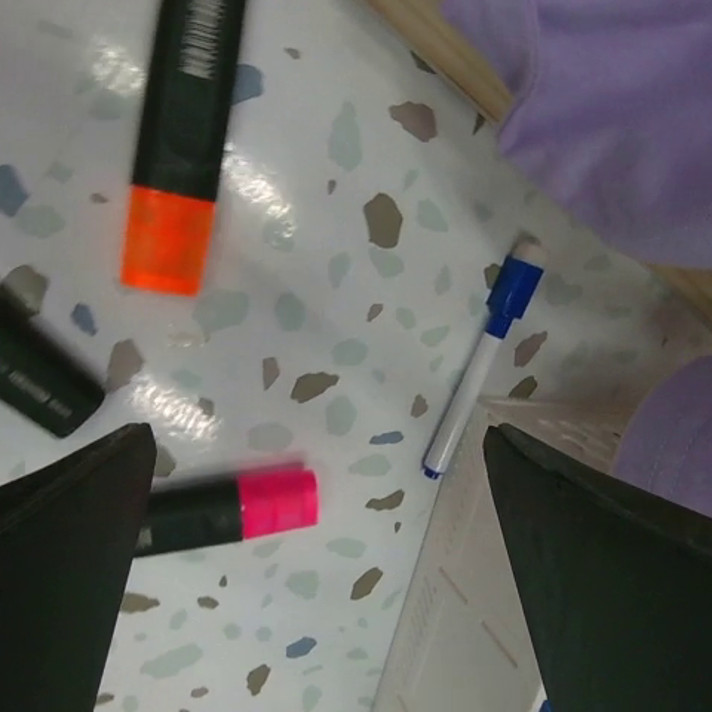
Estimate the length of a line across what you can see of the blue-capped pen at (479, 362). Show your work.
Actual span ≈ 11.5 cm
Edges: (428, 477), (535, 240)
Apparent span = √((535 − 428)² + (477 − 240)²) = 260 px
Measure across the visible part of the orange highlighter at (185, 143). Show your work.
Actual span ≈ 2.5 cm
Edges: (139, 136), (223, 149)
Apparent span = √((223 − 139)² + (149 − 136)²) = 85 px
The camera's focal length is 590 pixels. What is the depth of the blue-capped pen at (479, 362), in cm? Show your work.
Distance = focal length × actual span / apparent span = 590 × 11.5 / 260 = 26.1 cm
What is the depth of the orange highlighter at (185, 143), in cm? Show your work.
Distance = focal length × actual span / apparent span = 590 × 2.5 / 85 = 17.4 cm
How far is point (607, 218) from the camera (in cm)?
16.7
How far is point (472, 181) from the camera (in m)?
0.230
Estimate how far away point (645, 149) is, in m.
0.153
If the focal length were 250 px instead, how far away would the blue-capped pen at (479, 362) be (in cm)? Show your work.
Distance = focal length × actual span / apparent span = 250 × 11.5 / 260 = 11.1 cm
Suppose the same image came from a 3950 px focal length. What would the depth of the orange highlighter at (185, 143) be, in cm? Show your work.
Distance = focal length × actual span / apparent span = 3950 × 2.5 / 85 = 116.2 cm
